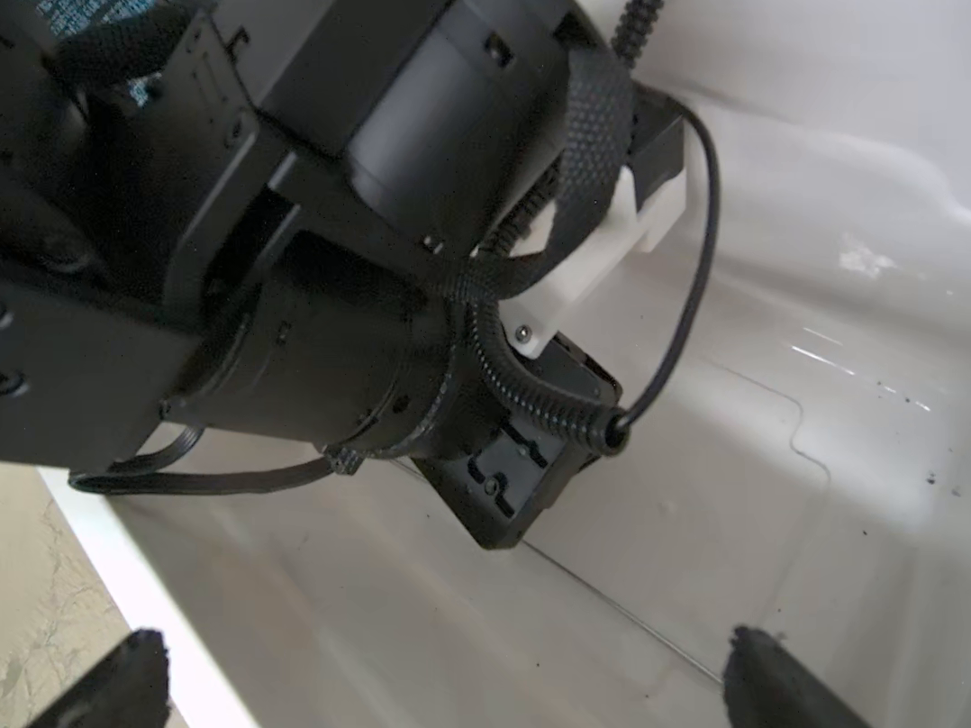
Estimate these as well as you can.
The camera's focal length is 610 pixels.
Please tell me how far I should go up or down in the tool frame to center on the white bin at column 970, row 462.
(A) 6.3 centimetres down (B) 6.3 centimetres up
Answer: (A) 6.3 centimetres down
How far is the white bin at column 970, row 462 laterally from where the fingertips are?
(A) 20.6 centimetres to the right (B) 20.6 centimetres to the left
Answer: (A) 20.6 centimetres to the right
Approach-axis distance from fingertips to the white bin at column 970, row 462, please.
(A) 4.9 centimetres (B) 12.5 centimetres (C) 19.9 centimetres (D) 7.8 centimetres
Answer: (B) 12.5 centimetres
